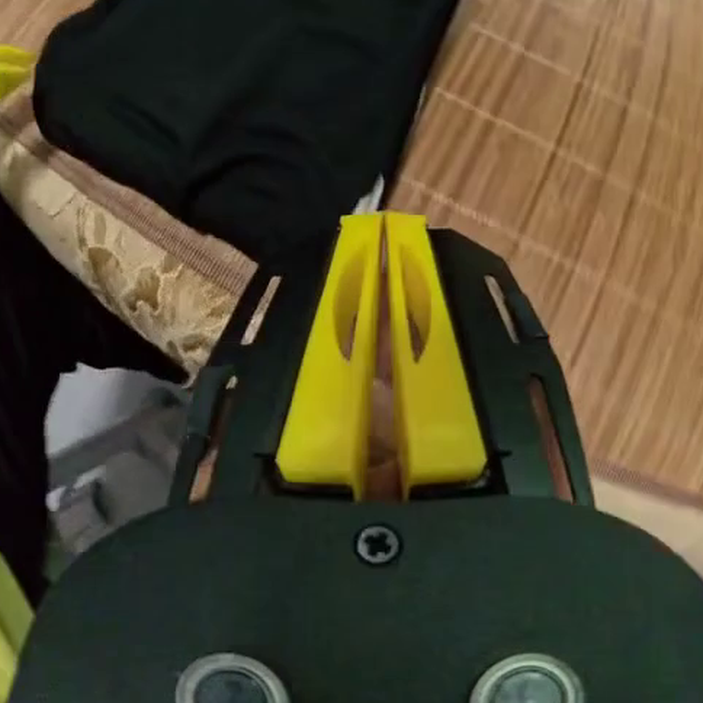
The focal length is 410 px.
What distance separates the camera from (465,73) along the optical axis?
188mm

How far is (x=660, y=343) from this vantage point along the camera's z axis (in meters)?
0.185

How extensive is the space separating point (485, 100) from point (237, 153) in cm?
14.2

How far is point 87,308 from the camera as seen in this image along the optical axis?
37.2 cm

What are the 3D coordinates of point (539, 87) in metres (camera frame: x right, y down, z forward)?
(0.112, -0.148, 0.184)

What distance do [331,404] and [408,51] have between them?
0.179 m

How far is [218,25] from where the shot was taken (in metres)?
0.169

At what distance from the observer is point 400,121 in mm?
168

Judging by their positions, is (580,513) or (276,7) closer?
(580,513)

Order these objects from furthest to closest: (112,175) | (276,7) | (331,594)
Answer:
(112,175) > (276,7) > (331,594)

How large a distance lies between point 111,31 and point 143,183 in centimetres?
12.2

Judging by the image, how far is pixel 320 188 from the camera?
0.581ft

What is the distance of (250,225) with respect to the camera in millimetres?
186

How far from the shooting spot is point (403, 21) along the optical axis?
0.155 metres

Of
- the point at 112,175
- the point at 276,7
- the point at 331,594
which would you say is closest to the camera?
the point at 331,594

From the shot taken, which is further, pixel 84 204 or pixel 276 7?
pixel 84 204

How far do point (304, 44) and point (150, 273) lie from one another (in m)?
0.154

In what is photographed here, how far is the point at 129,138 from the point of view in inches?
7.20

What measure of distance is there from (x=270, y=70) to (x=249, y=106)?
0.023 m

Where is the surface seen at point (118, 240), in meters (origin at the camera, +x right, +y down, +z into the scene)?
(-0.142, -0.058, 0.216)

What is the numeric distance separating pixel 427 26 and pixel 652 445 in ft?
0.841

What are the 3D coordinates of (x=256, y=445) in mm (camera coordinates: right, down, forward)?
(-16, 17, 70)
